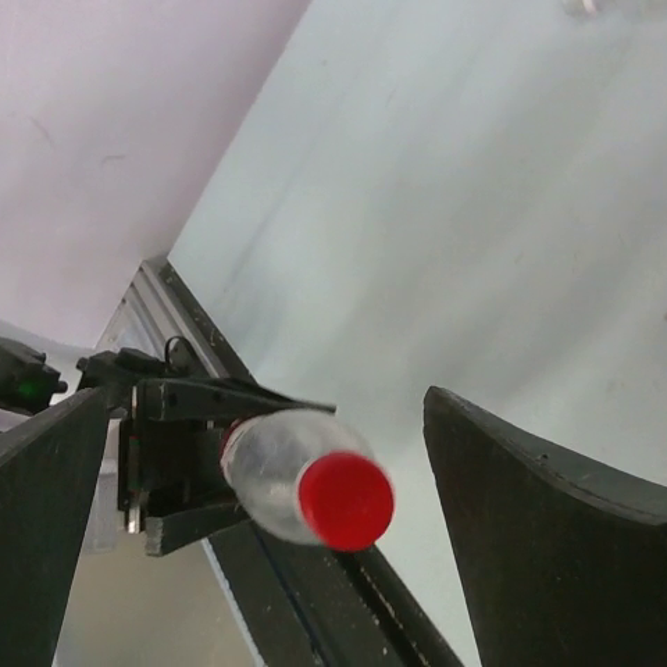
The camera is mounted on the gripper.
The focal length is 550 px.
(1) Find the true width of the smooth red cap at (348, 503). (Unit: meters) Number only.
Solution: 0.033
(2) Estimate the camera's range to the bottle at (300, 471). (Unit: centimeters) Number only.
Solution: 20.5
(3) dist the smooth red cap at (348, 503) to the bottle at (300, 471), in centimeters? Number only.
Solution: 2.6
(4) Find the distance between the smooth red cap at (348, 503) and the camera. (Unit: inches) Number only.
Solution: 7.3
